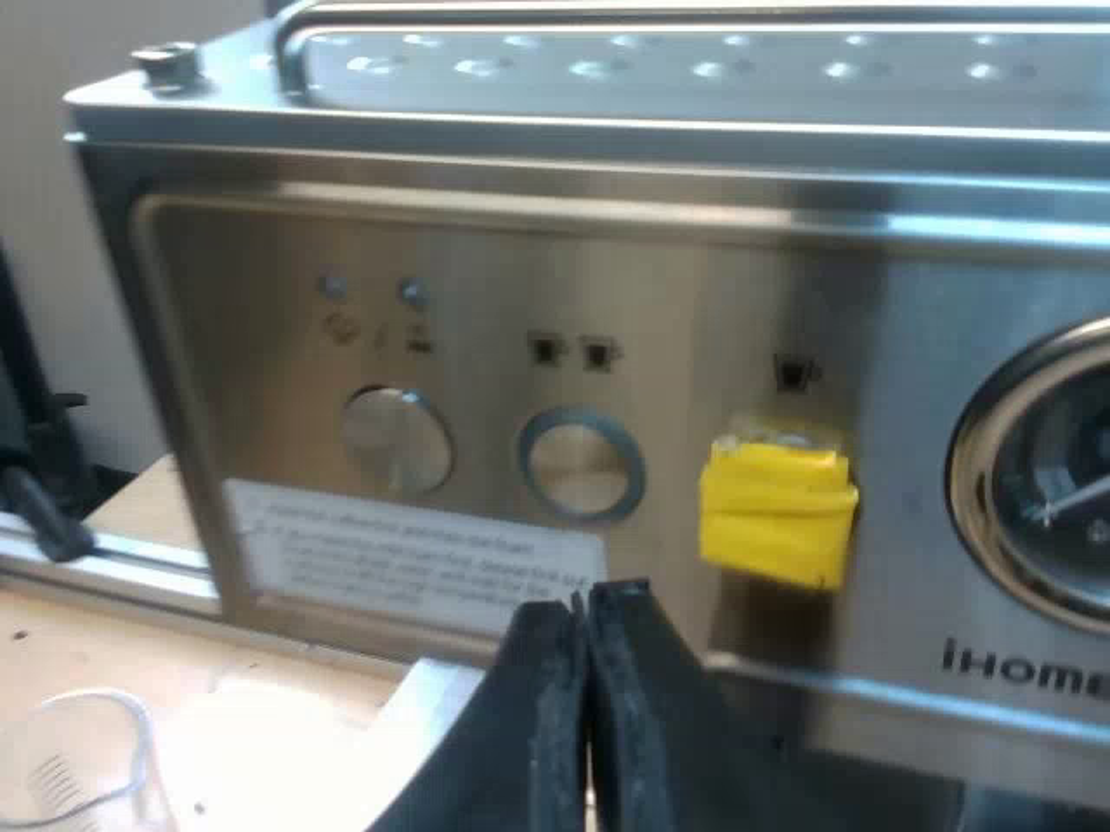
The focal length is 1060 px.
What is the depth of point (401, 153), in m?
0.144
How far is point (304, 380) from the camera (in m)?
0.169
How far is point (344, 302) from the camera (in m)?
0.158
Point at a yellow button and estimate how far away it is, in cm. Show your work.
Location: (776, 507)
Edge pixels: (701, 504), (851, 522)
Size in the image = √((851 − 701)² + (522 − 504)²) = 151 px
True size ≈ 2.1 cm
Distance = focal length × true size / size in the image = 1060 × 2.1 / 151 = 14.7 cm
